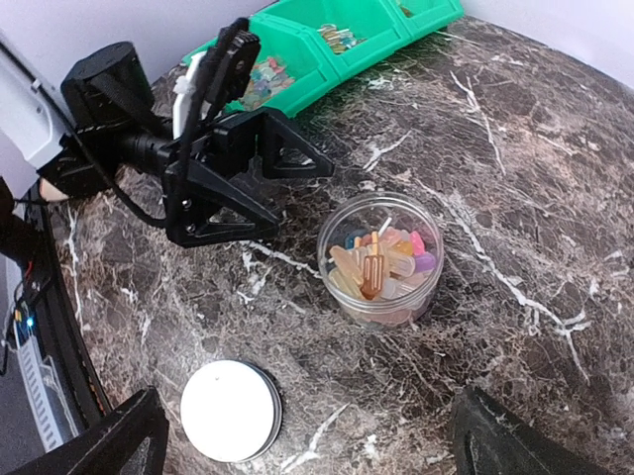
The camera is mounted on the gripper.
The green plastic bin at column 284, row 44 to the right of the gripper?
no

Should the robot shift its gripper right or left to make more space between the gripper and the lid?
right

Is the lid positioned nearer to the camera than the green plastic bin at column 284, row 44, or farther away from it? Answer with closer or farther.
closer

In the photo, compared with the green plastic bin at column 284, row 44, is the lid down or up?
down

